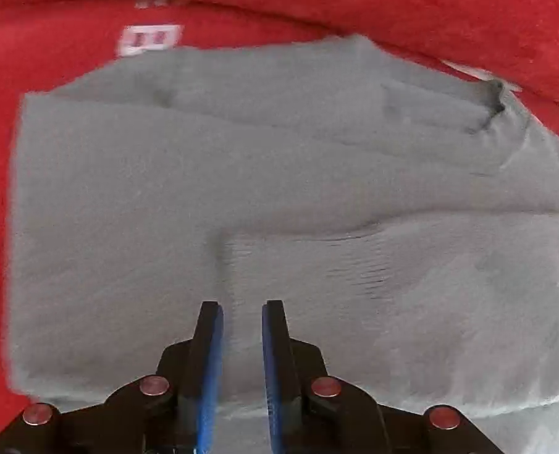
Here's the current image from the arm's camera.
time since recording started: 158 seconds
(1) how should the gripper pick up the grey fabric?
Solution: gently pinch a folded edge
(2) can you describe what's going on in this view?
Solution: a piece of grey fabric is laid out in folded layers on top of a red cloth surface. two dark gripper fingers with reddish round fasteners reach in from the bottom of the view.
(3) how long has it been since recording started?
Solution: it's been 158 seconds since recording started.
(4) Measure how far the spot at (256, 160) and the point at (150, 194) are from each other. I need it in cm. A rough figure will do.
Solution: about 6 cm
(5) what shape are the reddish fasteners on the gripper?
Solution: they look round.
